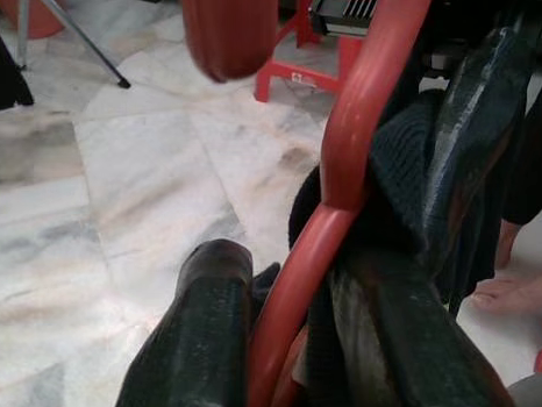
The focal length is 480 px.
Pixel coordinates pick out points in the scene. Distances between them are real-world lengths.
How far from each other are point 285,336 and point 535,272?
3.533 ft

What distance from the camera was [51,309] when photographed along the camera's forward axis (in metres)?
0.97

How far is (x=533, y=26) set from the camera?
127 mm

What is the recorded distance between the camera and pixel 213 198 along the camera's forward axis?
3.732 ft

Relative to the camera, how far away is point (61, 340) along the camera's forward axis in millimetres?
921

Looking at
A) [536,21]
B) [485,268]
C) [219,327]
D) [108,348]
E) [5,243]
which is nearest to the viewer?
[219,327]

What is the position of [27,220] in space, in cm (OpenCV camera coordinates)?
(-59.5, 4.1, 112.5)

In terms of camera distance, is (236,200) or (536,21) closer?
(536,21)

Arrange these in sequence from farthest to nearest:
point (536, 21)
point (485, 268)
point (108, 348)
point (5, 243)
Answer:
1. point (5, 243)
2. point (108, 348)
3. point (485, 268)
4. point (536, 21)

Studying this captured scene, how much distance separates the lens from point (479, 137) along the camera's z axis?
0.302ft

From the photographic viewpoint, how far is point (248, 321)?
0.216 ft

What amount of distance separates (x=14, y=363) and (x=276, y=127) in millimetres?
838

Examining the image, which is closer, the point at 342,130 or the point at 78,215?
the point at 342,130

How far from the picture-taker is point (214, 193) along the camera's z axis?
114.6 centimetres

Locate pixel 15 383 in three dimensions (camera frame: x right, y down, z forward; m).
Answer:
(-0.493, 0.346, 0.869)

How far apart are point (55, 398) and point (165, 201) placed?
49.4cm

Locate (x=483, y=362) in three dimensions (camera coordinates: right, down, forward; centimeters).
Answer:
(2.8, 2.1, 6.0)

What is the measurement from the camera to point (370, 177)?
0.07 meters

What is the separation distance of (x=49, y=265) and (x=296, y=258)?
3.582 feet

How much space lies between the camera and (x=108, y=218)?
1.12 metres

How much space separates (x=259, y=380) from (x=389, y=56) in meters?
0.06

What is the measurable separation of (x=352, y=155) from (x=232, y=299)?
0.093ft

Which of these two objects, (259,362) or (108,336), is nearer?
(259,362)
